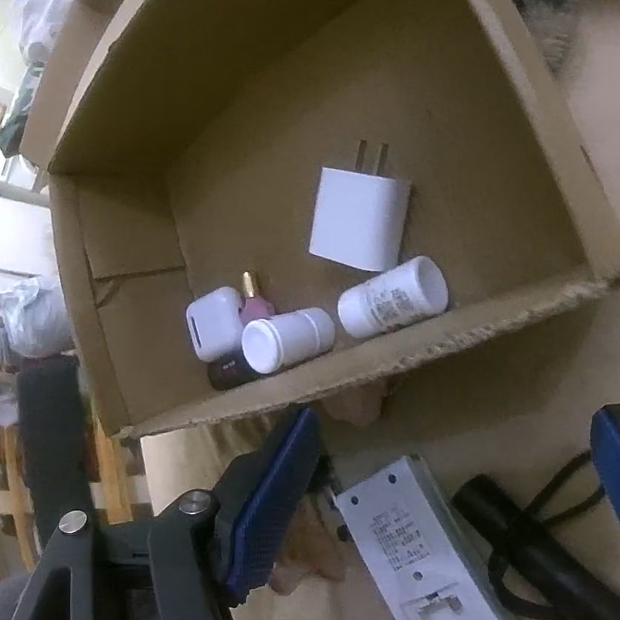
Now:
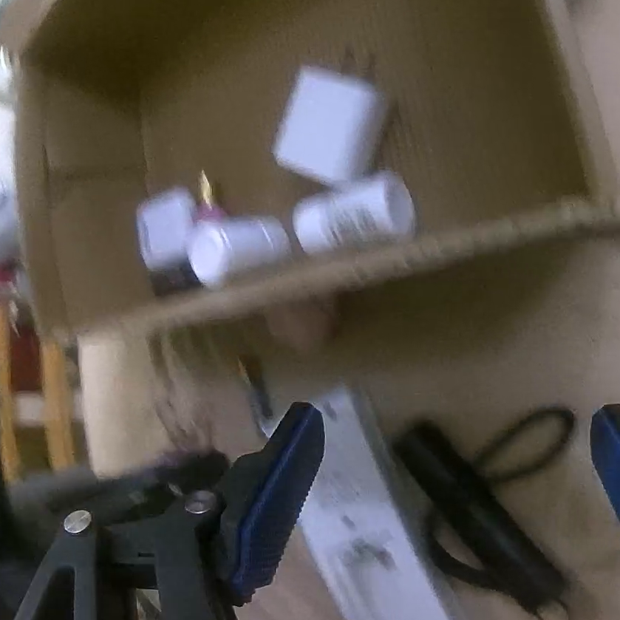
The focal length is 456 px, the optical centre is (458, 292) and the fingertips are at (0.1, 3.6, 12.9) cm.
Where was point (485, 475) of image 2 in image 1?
[541, 518]
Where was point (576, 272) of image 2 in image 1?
[601, 322]
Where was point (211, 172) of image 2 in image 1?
[251, 268]
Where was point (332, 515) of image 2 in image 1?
[404, 572]
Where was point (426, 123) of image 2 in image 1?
[444, 200]
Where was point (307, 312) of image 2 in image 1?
[360, 393]
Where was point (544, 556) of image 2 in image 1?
[604, 585]
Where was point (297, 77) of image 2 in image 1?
[318, 169]
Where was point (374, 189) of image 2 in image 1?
[406, 272]
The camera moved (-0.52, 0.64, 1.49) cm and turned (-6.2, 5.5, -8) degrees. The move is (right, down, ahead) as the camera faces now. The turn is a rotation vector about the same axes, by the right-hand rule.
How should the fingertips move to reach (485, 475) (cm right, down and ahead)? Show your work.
Match in image 1: (541, 518)
Lens distortion: too large to triangulate
Depth ≈ 16.3 cm
Right of the camera ≈ 1.0 cm
Down from the camera ≈ 6.9 cm
Offset = (right, down, depth) − fingertips = (1.0, 6.9, 16.3) − (0.1, 3.6, 12.9) = (0.9, 3.3, 3.4) cm
Would the fingertips close on that exact spot? no
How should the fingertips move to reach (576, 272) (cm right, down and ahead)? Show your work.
Match in image 1: (601, 322)
Lens distortion: too large to triangulate
Depth ≈ 16.1 cm
Right of the camera = (x − centre x) × depth / focal length = (576 − 458) × 16.1 / 456 = 4.2 cm
Down from the camera = (y − centre y) × depth / focal length = (272 − 292) × 16.1 / 456 = -0.7 cm
Offset = (right, down, depth) − fingertips = (4.2, -0.7, 16.1) − (0.1, 3.6, 12.9) = (4.1, -4.3, 3.2) cm
Would the fingertips close on that exact spot? no
